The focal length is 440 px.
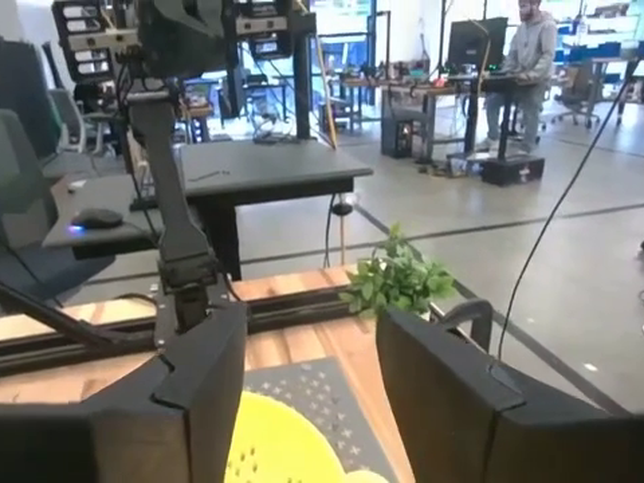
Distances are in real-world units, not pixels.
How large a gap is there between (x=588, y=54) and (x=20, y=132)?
640.5 centimetres

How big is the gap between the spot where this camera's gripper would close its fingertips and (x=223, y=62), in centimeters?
24.4

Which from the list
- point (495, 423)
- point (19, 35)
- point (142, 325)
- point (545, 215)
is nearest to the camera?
point (495, 423)

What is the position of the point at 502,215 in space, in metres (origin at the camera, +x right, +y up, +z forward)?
(1.430, 0.209, 3.637)

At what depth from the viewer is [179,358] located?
0.071 meters

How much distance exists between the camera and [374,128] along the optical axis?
6.185 meters

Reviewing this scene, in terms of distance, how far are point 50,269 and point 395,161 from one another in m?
4.347

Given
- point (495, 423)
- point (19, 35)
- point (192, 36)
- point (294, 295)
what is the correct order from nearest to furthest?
point (495, 423) < point (192, 36) < point (294, 295) < point (19, 35)

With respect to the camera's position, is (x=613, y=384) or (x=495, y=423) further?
(x=613, y=384)

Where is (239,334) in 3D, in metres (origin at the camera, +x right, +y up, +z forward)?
(-0.018, -0.020, 0.091)

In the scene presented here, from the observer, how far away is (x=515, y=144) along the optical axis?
4.990 meters

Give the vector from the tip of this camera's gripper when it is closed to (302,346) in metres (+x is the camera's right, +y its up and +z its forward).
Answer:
(-0.031, -0.141, 0.555)

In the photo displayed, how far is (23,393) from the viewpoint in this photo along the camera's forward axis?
0.559 m

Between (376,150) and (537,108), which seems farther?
(376,150)

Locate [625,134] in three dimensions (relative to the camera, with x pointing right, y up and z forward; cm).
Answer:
(379.4, 134.1, 584.5)

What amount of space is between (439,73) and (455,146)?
833 mm

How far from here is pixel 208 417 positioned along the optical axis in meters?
0.069

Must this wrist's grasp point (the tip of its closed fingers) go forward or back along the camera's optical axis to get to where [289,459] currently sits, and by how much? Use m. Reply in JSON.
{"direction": "forward", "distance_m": 0.127}

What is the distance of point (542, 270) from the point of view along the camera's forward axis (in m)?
2.748

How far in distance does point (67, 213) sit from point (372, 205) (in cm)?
310.7

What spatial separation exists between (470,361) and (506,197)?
4271 millimetres

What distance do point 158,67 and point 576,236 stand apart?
343.8 centimetres

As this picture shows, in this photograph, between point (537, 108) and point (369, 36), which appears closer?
point (537, 108)

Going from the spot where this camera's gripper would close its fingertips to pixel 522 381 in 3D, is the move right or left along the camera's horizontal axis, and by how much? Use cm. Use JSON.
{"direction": "right", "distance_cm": 3.1}

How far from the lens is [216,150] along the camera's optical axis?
1.337 metres

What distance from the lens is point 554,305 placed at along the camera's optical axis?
2.383 metres

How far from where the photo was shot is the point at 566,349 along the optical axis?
6.683 feet
